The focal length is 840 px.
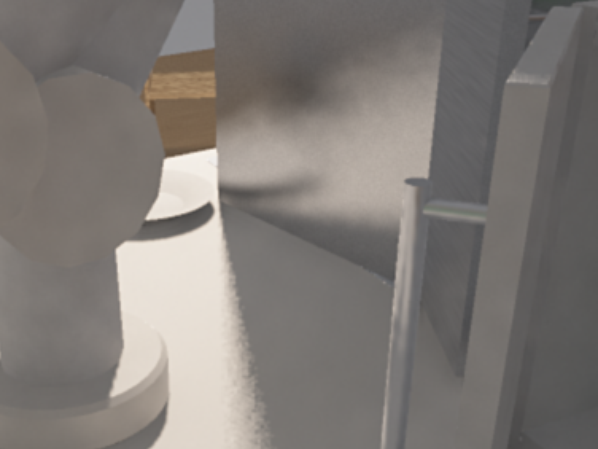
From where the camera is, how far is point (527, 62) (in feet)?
1.040

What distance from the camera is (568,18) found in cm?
39.6

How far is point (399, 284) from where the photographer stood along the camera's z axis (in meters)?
0.357

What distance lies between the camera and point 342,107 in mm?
715

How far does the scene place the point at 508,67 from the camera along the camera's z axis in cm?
50.5

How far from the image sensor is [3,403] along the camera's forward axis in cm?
48.1

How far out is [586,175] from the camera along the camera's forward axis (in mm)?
453

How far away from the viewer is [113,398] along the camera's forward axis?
492mm
